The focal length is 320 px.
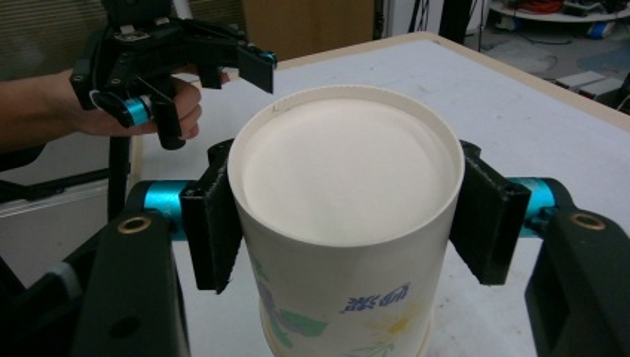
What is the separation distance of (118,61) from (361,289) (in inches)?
8.69

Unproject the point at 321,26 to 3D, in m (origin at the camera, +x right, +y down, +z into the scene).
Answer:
(0.039, -0.847, 1.798)

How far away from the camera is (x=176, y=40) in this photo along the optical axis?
0.801 ft

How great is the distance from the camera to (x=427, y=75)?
1.594ft

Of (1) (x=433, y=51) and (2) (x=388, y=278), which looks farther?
(1) (x=433, y=51)

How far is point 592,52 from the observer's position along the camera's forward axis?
203.6 cm

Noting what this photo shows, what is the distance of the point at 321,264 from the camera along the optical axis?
0.232 feet

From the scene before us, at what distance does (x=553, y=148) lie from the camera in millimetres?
334

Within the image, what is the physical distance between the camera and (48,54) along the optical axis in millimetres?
1644

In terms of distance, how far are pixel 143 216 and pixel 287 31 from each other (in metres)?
1.900

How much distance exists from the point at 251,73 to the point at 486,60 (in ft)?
1.523

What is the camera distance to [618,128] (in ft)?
1.149

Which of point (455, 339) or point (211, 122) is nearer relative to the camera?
point (455, 339)

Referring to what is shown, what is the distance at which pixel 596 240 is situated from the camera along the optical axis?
6.3 centimetres

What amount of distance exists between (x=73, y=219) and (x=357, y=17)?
1.672 meters

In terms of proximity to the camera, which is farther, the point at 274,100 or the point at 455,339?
the point at 274,100

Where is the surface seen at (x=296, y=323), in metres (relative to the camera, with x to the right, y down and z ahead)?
(-0.005, 0.040, 0.089)

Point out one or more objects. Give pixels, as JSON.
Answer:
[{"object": "cup", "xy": [345, 246]}]
